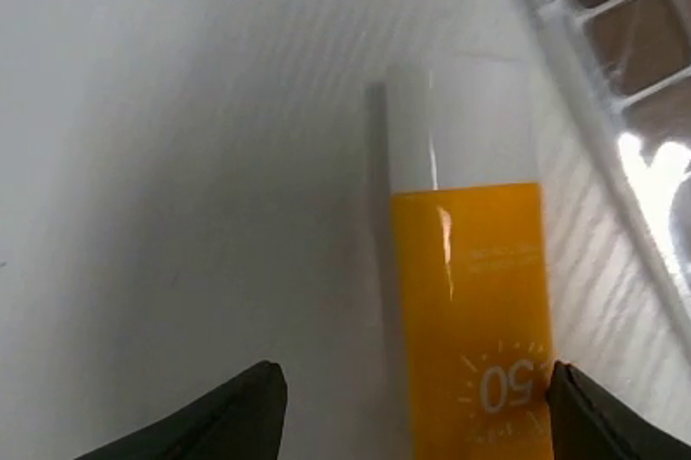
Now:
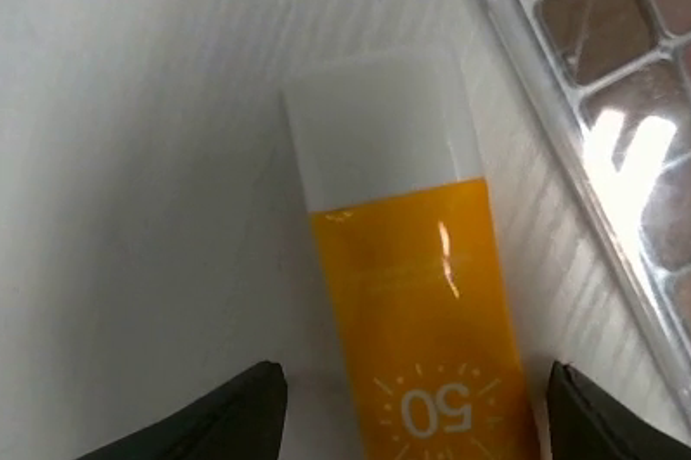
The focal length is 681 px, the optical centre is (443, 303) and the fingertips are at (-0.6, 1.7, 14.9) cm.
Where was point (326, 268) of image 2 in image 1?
[403, 251]
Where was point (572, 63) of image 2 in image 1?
[617, 75]
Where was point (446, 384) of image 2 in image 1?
[518, 360]
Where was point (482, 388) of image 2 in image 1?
[542, 364]
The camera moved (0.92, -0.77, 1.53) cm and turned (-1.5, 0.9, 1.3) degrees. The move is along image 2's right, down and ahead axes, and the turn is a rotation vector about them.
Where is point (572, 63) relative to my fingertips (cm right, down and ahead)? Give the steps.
Same point in image 1: (617, 75)
Lens distortion: small
Without the rotation = (617, 75) rotated by (1.5, -0.9, -1.3) degrees = (602, 52)
Shift in x = 602 - 572 = 30 px
Pixels from centre = 602 - 443 = 159 px
Depth = (focal length * move right - pixels from centre * move ahead) / shift = (681 * 0.92 - 159 * 1.53) / 30 = (626.52 - 243.27) / 30 = 383.25 / 30 = 12.8 cm
Right of the camera = (x - centre x) * depth / focal length = (572 - 443) * 12.8 / 681 = 2.4 cm
Down from the camera = (y - centre y) * depth / focal length = (63 - 303) * 12.8 / 681 = -4.5 cm
Offset = (right, down, depth) - fingertips = (2.4, -4.5, 12.8) - (-0.6, 1.7, 14.9) = (3.0, -6.2, -2.1) cm
Would closing now pinch that exact spot? no
